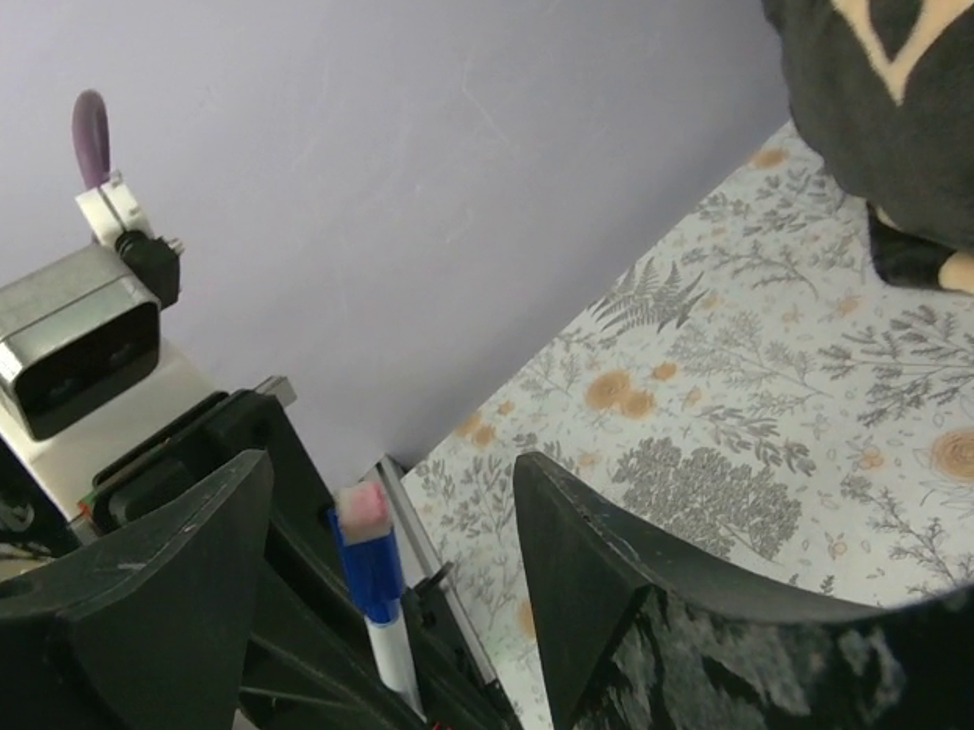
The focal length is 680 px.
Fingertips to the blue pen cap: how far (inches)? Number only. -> 0.9
